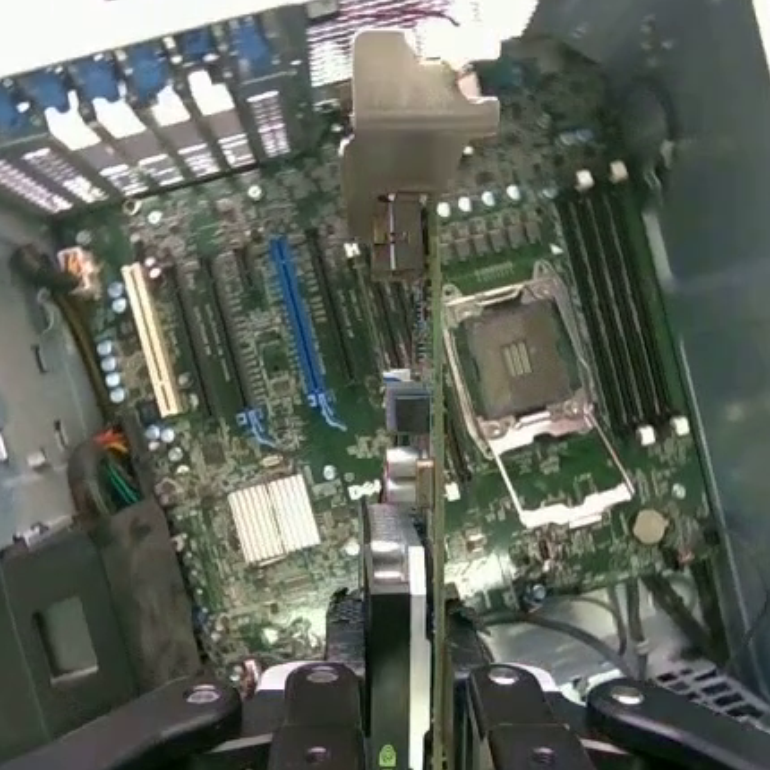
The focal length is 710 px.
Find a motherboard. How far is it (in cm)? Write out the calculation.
Location: (255, 346)
Edges: (145, 442), (658, 292)
Size in pixels = sqrt((658 - 145)**2 + (442 - 292)**2) = 534 px
True size ~ 30.7 cm
Distance = focal length * true size / size in pixels = 710 * 30.7 / 534 = 40.8 cm
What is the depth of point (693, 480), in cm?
41.3
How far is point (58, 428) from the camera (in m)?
0.35
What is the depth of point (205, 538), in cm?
40.5
